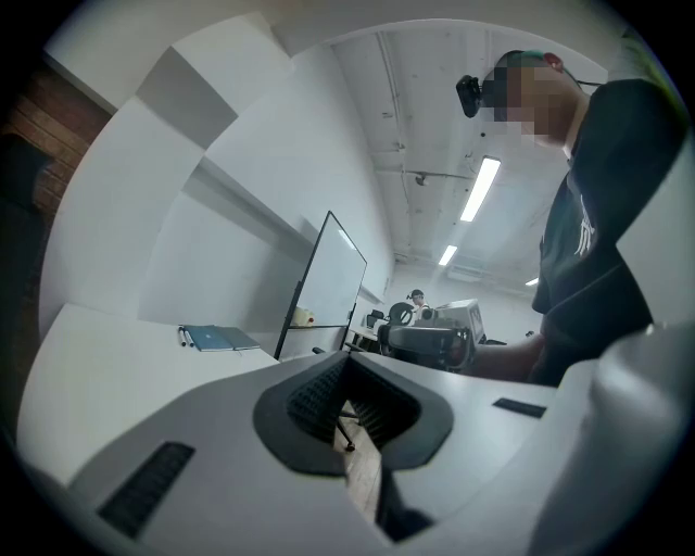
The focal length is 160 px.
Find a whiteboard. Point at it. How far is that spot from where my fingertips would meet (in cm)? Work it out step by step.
Where the fingertips would meet: pixel (356, 350), depth ≈ 11.0 cm
Whiteboard: pixel (331, 282), depth ≈ 142.3 cm
Ahead = object depth - fingertip depth = 142.3 - 11.0 = 131.3 cm
Right of the fingertips ≈ -12.9 cm
Down from the fingertips ≈ 1.6 cm
Distance = √(ahead² + right² + down²) = √(131.3² + (-12.9)² + 1.6²) = 131.9 cm
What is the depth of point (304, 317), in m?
1.024
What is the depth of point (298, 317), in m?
1.033
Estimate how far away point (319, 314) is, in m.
1.356
